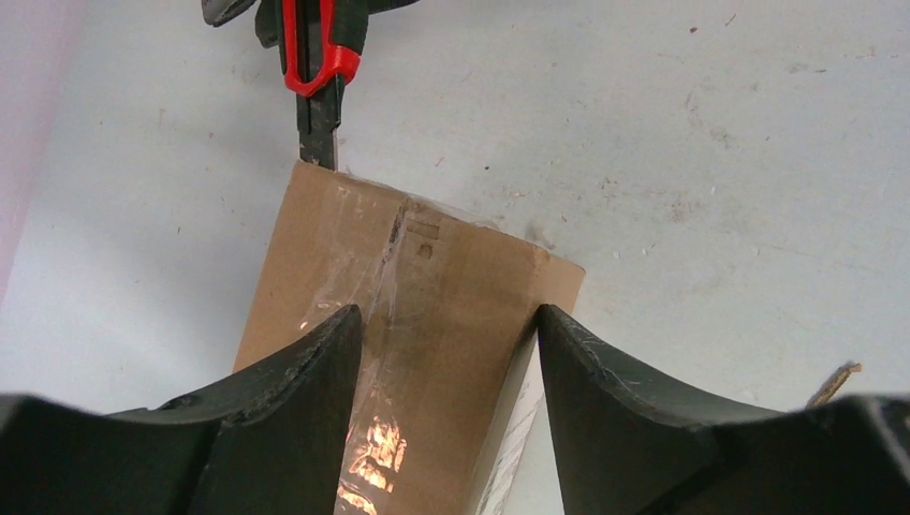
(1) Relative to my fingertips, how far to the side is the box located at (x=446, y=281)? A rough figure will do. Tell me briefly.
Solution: Estimate: 1 mm left.
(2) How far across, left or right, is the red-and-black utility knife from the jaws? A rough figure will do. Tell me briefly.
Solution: Just about 53 mm left.
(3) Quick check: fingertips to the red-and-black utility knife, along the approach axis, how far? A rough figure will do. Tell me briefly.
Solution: About 99 mm along the axis.
